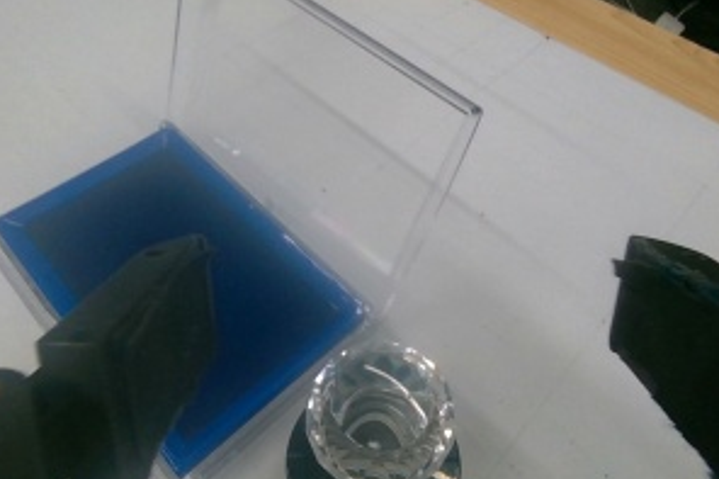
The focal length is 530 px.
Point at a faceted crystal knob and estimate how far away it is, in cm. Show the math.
Position in the image: (380, 404)
Edge pixels: (307, 420), (450, 420)
Size in the image = 450 − 307 = 143 px
Physical size ≈ 3.3 cm
Depth = focal length × physical size / size in the image = 530 × 3.3 / 143 = 12.2 cm
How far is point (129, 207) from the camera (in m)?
0.218
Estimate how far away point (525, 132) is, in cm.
27.4
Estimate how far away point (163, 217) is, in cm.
21.6
